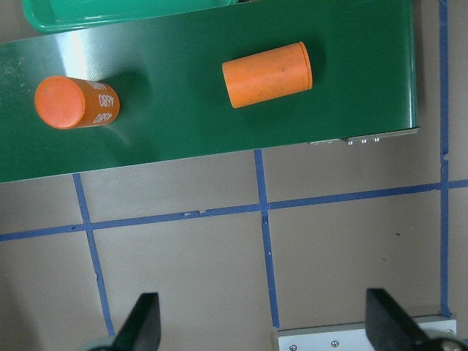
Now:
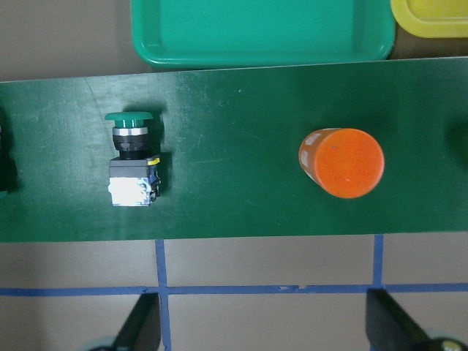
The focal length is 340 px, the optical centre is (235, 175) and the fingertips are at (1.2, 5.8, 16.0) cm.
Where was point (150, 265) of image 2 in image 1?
[73, 204]
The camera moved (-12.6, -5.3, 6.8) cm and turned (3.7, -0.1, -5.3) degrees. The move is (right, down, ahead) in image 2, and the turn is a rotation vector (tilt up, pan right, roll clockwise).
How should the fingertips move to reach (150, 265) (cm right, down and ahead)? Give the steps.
In image 1: (73, 204)
Lens distortion: small
Corrected for the turn = (73, 204) rotated by (-3.7, 0.1, 5.3) degrees = (70, 211)
Parallax in x = 70 - 150 = -80 px
Pixels from centre = 70 - 235 = -165 px
Depth = (focal length × move right - pixels from centre × move ahead) / parallax = (340 × (-12.6) - (-165) × 6.8) / (-80) = (-4284 - (-1122)) / (-80) = -3162 / (-80) = 39.5 cm
Right of the camera = (x - centre x) × depth / focal length = (150 - 235) × 39.5 / 340 = -9.9 cm
Down from the camera = (y - centre y) × depth / focal length = (265 - 175) × 39.5 / 340 = 10.5 cm
Offset = (right, down, depth) - fingertips = (-9.9, 10.5, 39.5) - (1.2, 5.8, 16.0) = (-11.1, 4.7, 23.5) cm
Would closing now pinch that exact spot? no
